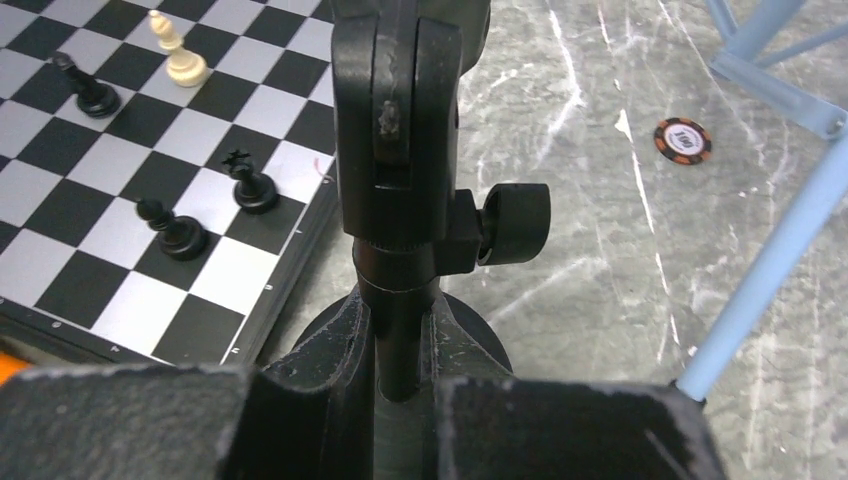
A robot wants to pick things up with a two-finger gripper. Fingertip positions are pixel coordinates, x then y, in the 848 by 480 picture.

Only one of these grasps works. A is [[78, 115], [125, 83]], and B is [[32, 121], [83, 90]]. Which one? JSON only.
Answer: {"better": "A", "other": "finger_hits_object"}

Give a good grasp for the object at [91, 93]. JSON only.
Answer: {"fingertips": [[55, 93], [125, 108]]}

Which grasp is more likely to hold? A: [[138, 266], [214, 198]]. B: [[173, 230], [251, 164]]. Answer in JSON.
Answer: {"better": "A", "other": "finger_hits_object"}

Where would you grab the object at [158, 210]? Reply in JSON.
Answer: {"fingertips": [[120, 237], [227, 230]]}

